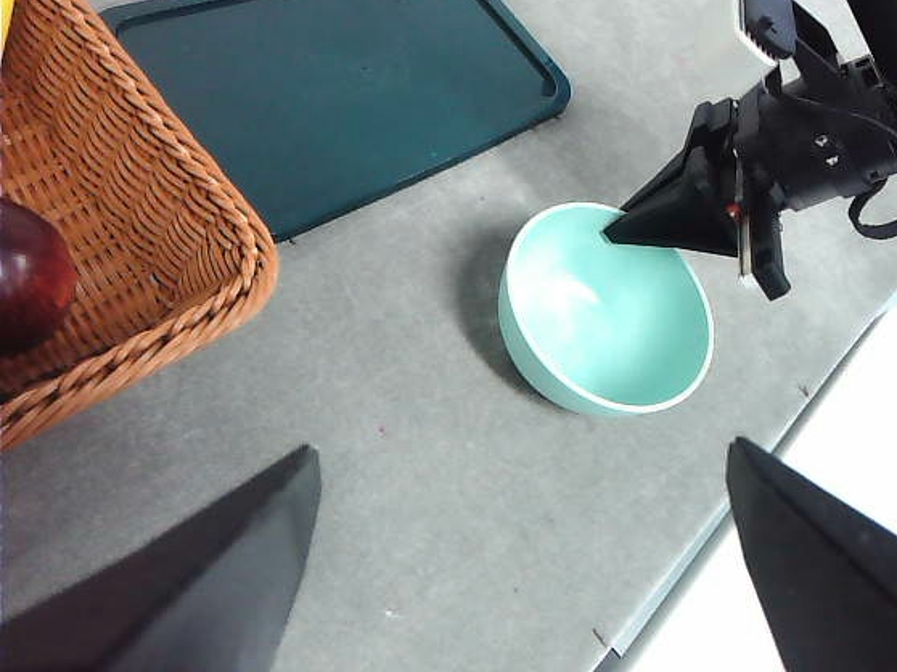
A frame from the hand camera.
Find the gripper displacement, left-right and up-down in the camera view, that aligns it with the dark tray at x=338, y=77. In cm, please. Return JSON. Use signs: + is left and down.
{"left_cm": 11.5, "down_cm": -3.5}
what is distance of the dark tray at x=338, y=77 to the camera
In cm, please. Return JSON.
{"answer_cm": 44.2}
